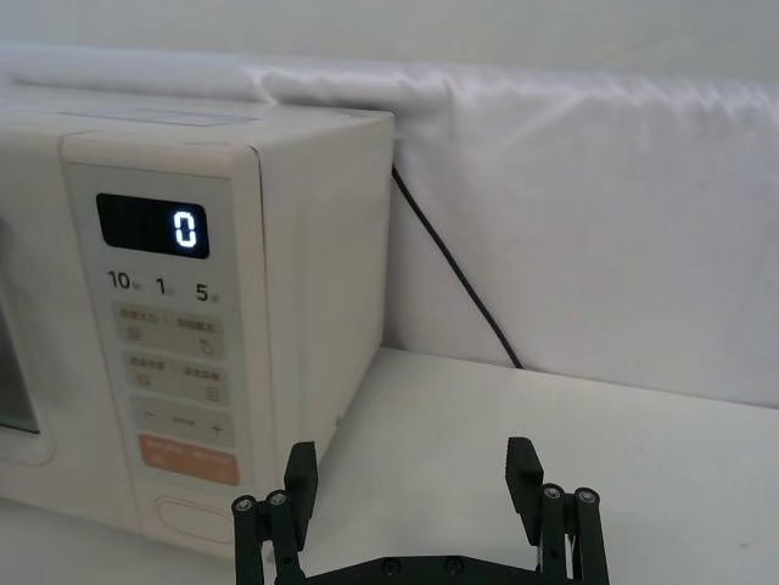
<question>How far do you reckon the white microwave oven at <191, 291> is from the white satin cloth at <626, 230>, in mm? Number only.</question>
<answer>384</answer>
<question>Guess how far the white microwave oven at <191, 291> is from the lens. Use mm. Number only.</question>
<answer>213</answer>
